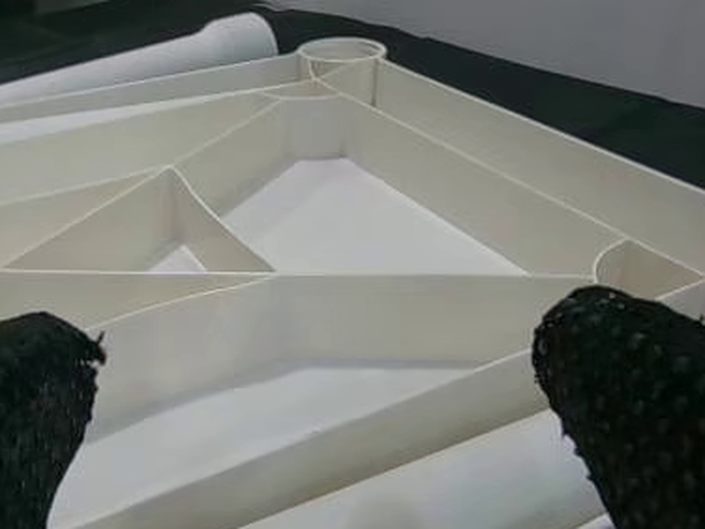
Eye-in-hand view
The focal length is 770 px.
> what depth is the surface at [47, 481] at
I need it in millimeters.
78 mm
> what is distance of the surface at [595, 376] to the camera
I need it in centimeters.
9.2 cm
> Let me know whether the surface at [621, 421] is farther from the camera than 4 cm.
Yes
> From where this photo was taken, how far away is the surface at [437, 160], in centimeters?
32.1 cm
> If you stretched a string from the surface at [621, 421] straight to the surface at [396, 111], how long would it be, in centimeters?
31.6 cm
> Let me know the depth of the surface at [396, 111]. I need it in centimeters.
38.6 cm
